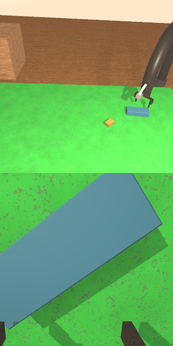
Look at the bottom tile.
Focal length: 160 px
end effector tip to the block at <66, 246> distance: 5.8 cm
